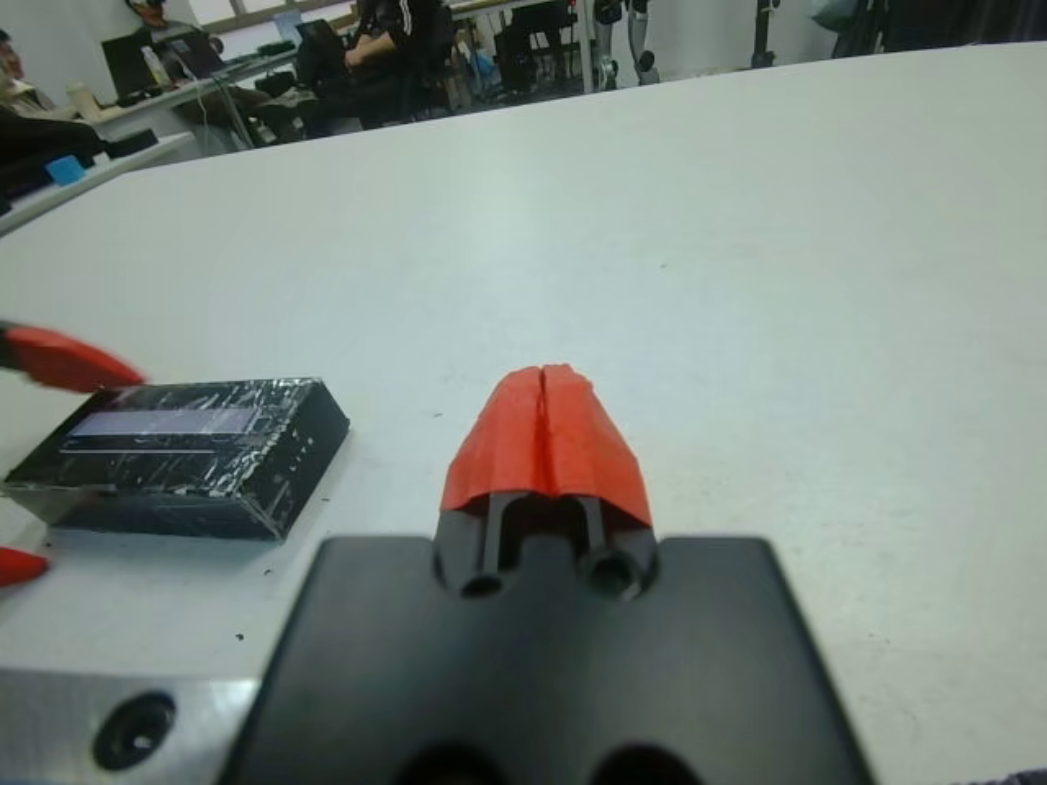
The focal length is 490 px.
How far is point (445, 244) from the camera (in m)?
0.306
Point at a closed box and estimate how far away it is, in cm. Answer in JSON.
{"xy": [185, 455], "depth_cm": 15.8}
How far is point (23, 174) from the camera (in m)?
0.783
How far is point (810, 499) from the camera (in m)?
0.131
